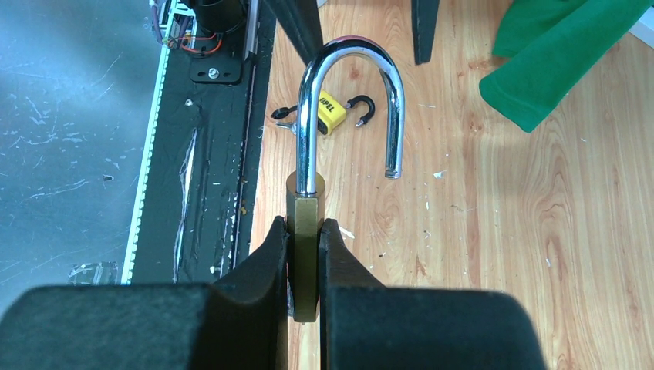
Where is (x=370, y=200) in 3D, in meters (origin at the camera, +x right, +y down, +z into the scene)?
(0.057, 0.022, 0.407)

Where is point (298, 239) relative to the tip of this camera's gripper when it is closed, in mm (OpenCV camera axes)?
(-3, 1, -28)

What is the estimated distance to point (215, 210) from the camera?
41.0 centimetres

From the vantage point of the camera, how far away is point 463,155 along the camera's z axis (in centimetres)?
41.6

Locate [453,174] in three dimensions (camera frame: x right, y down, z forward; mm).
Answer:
(161, -11, 411)

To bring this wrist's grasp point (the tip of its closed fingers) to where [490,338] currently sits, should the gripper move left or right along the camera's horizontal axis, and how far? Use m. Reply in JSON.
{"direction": "right", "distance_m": 0.021}

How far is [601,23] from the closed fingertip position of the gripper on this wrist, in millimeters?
218

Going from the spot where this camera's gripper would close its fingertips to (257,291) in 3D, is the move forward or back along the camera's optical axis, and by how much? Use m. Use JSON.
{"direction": "back", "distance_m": 0.078}

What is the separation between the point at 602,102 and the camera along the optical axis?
0.426 meters

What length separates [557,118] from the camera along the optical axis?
1.390 feet

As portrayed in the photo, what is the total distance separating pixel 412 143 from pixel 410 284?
0.566 feet

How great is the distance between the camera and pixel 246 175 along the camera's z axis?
16.60 inches

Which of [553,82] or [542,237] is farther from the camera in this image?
[542,237]

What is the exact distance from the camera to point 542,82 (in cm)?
25.2

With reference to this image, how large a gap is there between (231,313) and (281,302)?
0.050m

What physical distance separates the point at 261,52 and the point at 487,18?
320 mm

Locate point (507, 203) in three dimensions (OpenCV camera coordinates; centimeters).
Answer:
(22.3, 2.5, 40.1)

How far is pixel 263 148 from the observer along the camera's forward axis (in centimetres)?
42.8

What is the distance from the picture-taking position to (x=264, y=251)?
0.335 feet

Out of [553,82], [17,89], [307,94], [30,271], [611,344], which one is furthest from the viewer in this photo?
[17,89]

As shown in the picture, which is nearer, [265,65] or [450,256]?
[450,256]

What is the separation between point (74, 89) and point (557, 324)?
2.217ft

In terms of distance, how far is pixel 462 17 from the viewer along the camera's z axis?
1.515ft

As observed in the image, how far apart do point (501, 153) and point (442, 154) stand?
0.244ft

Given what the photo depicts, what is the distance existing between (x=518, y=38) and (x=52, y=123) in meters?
0.618

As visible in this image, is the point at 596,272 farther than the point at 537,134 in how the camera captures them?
No

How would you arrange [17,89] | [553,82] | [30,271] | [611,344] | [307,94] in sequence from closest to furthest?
1. [307,94]
2. [553,82]
3. [611,344]
4. [30,271]
5. [17,89]
